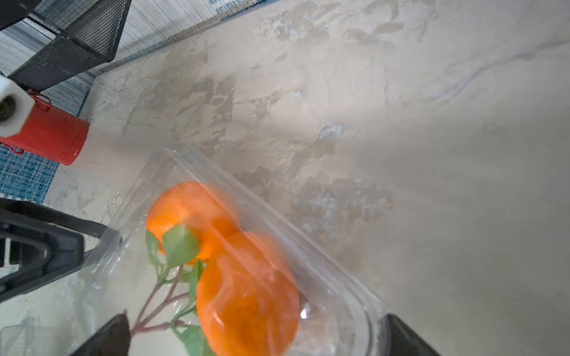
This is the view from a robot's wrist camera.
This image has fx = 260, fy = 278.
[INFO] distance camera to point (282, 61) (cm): 24
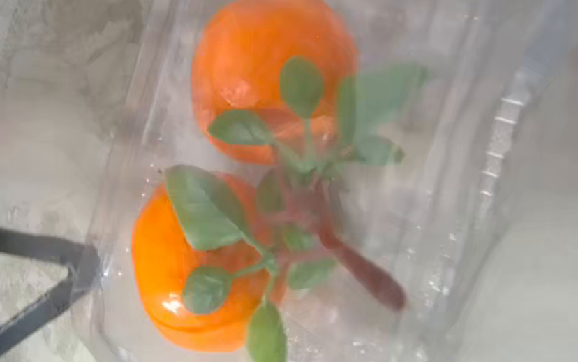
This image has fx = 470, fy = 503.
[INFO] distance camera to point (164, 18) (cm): 27
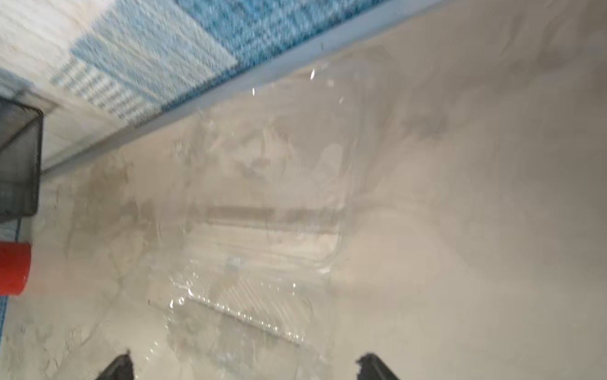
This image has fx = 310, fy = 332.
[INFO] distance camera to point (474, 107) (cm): 19
